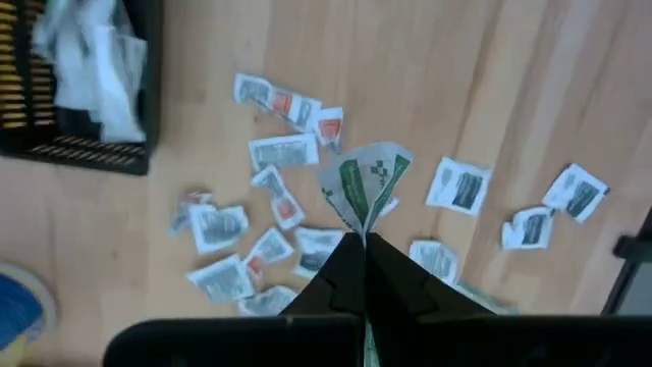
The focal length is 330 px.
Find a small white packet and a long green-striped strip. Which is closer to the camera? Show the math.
Small white packet: pixel (578, 192), depth ~ 33.2 cm
Long green-striped strip: pixel (349, 169), depth ~ 11.7 cm
Compare the depths: 11.7 < 33.2
Answer: long green-striped strip
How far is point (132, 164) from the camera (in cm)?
25.2
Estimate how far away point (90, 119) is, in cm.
27.3
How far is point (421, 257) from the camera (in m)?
0.344
